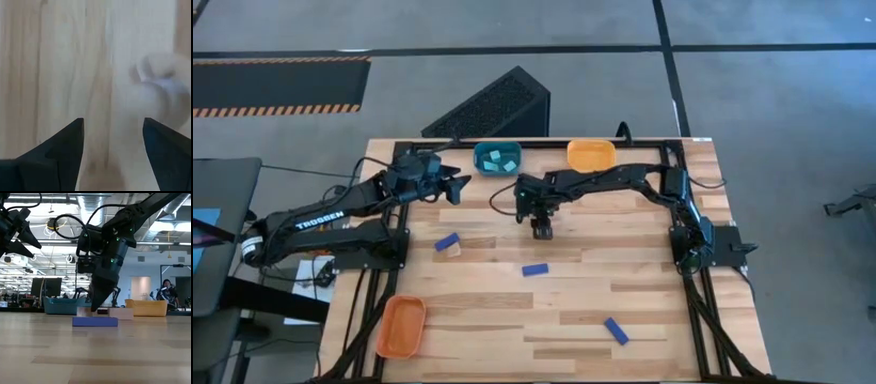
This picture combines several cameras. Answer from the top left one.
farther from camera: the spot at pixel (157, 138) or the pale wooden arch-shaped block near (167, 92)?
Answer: pale wooden arch-shaped block near (167, 92)
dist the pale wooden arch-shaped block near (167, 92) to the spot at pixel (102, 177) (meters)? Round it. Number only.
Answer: 0.09
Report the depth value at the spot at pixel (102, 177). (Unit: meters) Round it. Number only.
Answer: 0.13
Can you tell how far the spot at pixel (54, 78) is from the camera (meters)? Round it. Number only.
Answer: 0.14
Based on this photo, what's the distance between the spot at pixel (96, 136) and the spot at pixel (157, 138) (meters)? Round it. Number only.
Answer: 0.06
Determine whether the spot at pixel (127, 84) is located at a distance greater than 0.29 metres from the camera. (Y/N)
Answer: N
